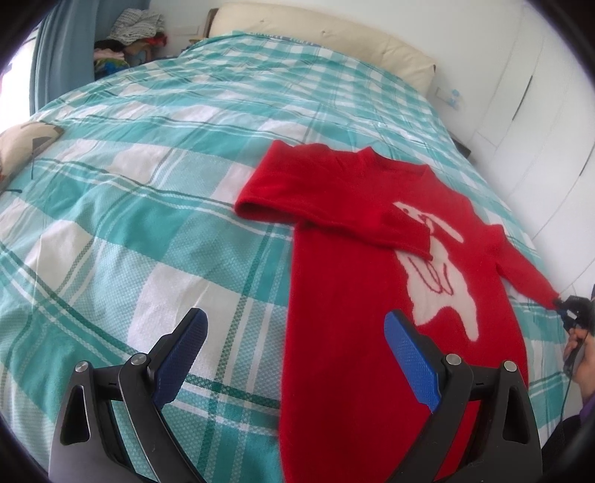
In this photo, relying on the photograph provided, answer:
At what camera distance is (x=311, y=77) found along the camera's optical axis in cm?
91.7

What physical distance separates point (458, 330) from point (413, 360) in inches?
6.76

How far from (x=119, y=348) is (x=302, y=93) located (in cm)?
84.4

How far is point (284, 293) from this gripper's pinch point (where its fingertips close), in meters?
0.057

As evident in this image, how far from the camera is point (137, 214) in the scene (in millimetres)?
192

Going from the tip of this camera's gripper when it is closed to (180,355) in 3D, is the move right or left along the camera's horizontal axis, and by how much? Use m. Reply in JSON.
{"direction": "left", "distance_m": 0.047}

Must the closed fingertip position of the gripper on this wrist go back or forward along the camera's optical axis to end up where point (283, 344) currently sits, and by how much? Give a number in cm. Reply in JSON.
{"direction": "forward", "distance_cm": 2.8}

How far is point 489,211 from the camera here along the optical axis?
413mm

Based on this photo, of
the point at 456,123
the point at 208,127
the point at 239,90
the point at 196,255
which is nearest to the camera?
the point at 196,255

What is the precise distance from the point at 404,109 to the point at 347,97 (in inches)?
16.64

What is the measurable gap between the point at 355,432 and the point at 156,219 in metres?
0.248

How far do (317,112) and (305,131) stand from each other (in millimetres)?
182

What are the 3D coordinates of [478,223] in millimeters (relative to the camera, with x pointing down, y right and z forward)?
(-46, 351, 336)

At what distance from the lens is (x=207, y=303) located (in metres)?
0.160

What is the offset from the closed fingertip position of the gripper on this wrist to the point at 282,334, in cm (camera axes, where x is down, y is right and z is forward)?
(3.1, -0.9, 3.3)

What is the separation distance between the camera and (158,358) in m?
0.068

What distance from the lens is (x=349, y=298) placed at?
0.611ft

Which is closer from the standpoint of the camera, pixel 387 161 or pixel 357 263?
pixel 357 263

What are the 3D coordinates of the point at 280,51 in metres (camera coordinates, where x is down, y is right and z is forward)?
(-1.163, -0.083, 0.991)

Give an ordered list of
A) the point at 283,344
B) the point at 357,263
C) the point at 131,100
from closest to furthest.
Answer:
the point at 283,344
the point at 357,263
the point at 131,100

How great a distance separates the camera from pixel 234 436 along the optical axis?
0.332ft

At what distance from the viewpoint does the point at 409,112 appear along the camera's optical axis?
0.982 metres

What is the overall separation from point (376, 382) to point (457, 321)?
131mm

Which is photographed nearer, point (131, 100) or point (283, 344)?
point (283, 344)

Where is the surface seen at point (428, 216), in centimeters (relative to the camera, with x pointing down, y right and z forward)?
(-4.7, 20.5, 31.0)

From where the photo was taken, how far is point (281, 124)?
37.1cm

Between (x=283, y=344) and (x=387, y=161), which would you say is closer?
(x=283, y=344)
